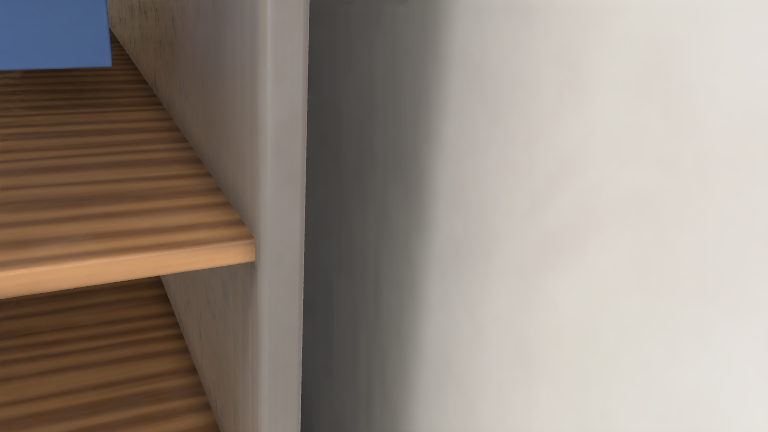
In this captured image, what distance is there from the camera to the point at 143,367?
3.933 ft

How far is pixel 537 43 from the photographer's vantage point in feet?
2.04

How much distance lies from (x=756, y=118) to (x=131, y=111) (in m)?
0.95

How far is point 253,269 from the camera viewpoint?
0.78 meters

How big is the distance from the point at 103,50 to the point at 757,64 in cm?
84.1

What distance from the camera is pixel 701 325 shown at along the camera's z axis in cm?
49.9

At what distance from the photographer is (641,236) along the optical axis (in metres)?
0.54

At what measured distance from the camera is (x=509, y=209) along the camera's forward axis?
0.69 meters

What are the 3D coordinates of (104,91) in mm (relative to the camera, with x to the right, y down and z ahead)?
(-478, -213, 1244)

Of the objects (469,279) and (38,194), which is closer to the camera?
(469,279)

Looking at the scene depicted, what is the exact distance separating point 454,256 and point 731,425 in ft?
1.18

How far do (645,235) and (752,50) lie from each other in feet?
0.50

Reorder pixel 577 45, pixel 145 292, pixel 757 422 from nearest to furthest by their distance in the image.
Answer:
1. pixel 757 422
2. pixel 577 45
3. pixel 145 292

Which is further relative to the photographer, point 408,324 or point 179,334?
point 179,334

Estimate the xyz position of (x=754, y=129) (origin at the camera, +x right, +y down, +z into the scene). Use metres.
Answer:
(0.226, -0.053, 0.444)

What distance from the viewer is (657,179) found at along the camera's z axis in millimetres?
520

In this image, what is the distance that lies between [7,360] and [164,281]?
321 millimetres

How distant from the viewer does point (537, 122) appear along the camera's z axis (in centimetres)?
63.6

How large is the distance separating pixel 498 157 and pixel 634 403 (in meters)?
0.26

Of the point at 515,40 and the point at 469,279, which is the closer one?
the point at 515,40

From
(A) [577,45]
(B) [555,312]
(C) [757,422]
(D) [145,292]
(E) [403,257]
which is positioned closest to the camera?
(C) [757,422]

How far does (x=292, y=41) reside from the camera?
66.9 centimetres

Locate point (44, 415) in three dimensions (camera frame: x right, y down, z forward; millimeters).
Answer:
(-502, 295, 1077)
